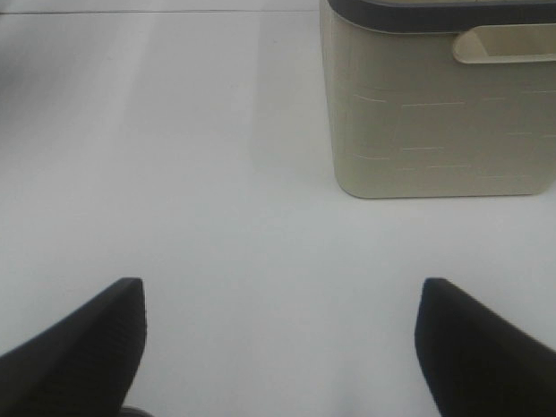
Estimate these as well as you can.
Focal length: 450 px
<question>How far is the point at (x=149, y=147) from me, looking through this camera?</question>
<answer>45.8 cm.</answer>
<question>Quick one: the point at (x=105, y=389) nearer the lens than the point at (x=383, y=353)? Write 1 for yes and 0 for no.</question>
<answer>1</answer>
<question>Would you say the beige bin @ (x=442, y=102) sits under 20 cm away from the camera? Write 1 for yes and 0 for no.</question>
<answer>0</answer>
<question>Which has the larger distance to the camera, the point at (x=494, y=395) or the point at (x=383, y=41)?</question>
<answer>The point at (x=383, y=41).</answer>
<question>From where this photo was taken, how far away is the point at (x=118, y=352)?</question>
<answer>10.3 cm.</answer>
<question>Any idea how far the beige bin @ (x=442, y=102) is from the point at (x=118, y=352)?</question>
<answer>27.0 cm.</answer>
